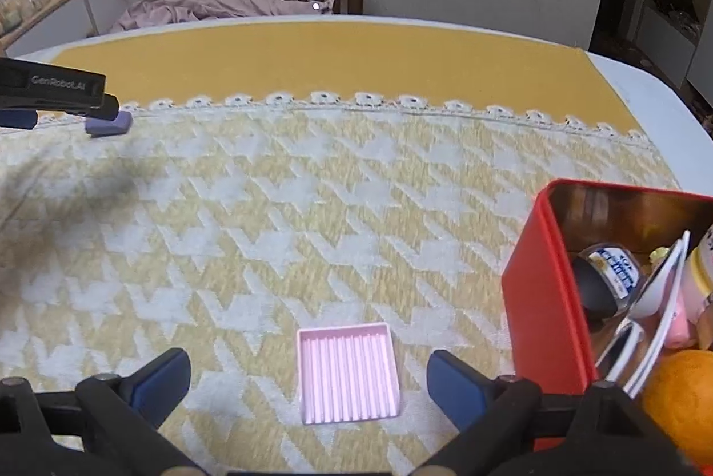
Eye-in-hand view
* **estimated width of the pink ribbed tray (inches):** 1.8
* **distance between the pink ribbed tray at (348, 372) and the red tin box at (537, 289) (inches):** 3.6
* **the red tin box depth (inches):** 6.4
